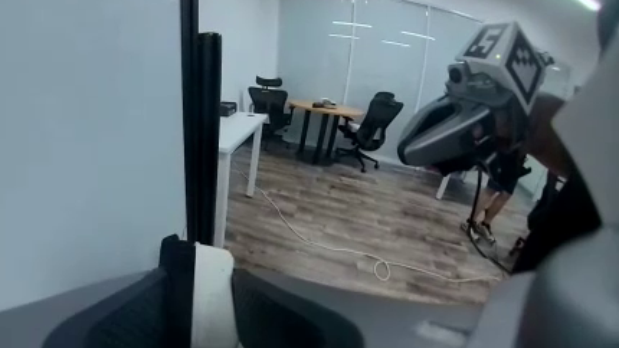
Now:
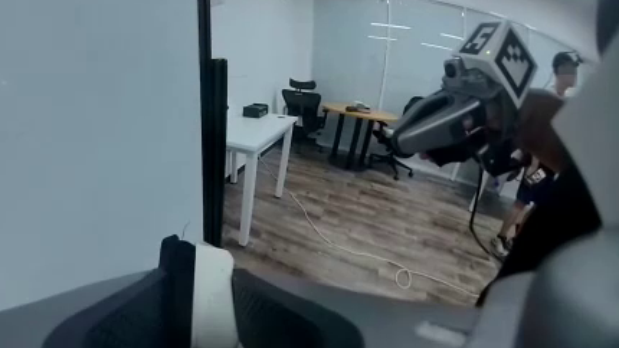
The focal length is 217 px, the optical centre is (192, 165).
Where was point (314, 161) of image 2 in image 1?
[282, 158]
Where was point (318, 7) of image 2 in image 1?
[284, 5]
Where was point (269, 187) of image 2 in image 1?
[241, 186]
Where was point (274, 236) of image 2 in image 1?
[249, 238]
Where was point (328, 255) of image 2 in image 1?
[306, 253]
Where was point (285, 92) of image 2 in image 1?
[252, 90]
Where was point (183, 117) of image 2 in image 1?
[157, 126]
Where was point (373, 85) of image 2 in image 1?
[337, 82]
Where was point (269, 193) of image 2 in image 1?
[241, 192]
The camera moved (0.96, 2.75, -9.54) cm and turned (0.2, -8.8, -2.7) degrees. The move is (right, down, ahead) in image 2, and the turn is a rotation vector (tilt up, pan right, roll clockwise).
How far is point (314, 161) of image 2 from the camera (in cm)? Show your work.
Same point in image 1: (282, 158)
Lens distortion: too large to triangulate
Estimated depth ≈ 273.3 cm
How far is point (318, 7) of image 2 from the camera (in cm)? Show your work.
Same point in image 1: (284, 5)
Lens distortion: too large to triangulate
Estimated depth ≈ 253.3 cm
